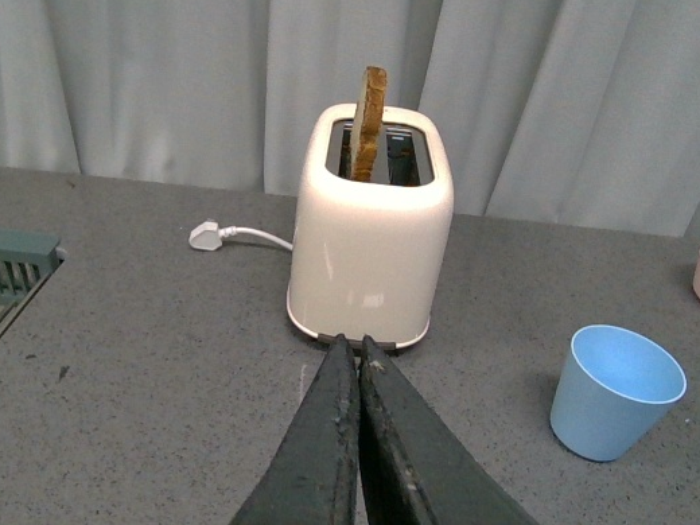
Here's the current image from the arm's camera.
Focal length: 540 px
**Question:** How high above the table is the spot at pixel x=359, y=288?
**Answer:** 8.1 cm.

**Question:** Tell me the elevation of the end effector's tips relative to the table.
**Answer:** 27.7 cm.

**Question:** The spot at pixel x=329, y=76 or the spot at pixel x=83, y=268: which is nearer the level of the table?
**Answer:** The spot at pixel x=83, y=268.

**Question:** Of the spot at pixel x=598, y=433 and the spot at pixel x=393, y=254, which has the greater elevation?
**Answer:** The spot at pixel x=393, y=254.

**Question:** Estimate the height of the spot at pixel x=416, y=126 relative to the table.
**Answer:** 16.5 cm.

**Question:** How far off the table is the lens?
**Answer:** 34.8 cm.

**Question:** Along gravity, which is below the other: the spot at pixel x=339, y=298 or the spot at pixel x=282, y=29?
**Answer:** The spot at pixel x=339, y=298.

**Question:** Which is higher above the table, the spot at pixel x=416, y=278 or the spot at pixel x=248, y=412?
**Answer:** The spot at pixel x=416, y=278.

